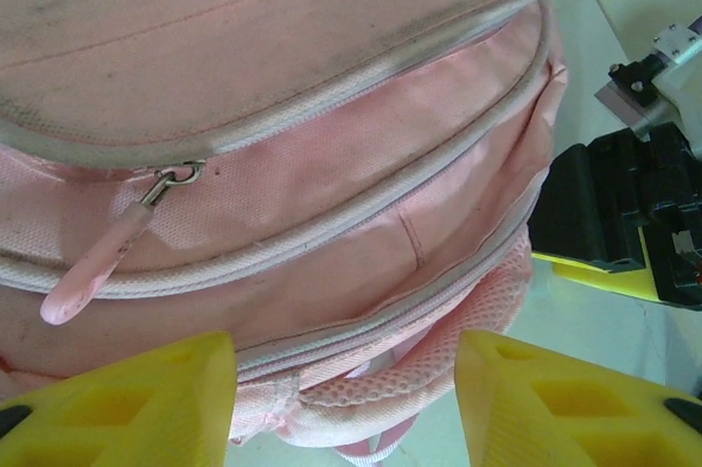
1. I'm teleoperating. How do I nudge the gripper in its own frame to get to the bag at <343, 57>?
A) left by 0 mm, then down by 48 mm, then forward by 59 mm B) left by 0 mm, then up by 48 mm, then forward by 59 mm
B
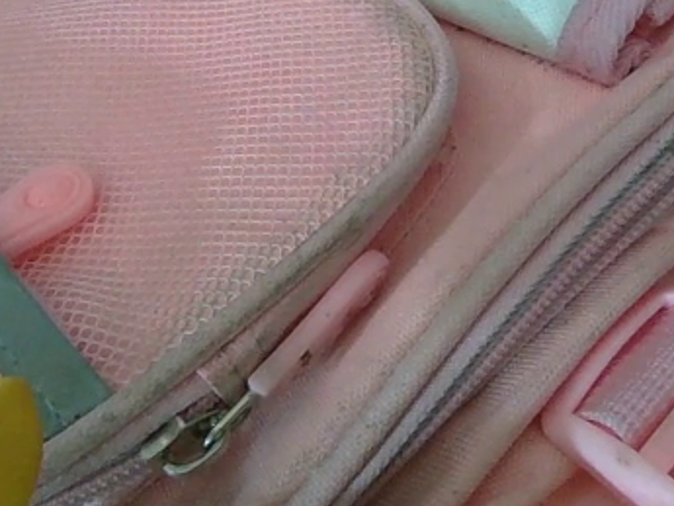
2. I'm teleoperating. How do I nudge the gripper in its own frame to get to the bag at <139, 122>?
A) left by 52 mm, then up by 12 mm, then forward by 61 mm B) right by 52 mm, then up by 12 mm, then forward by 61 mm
A
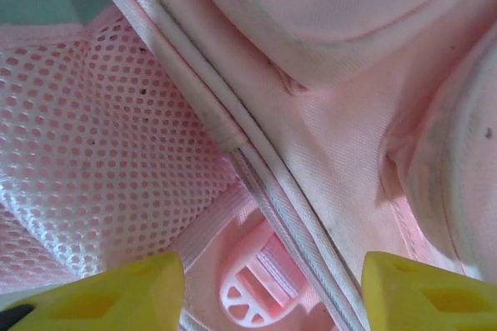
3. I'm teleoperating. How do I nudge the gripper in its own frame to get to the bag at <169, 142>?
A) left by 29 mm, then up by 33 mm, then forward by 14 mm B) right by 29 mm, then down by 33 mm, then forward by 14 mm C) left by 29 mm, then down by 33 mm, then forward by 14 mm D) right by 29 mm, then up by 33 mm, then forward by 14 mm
A
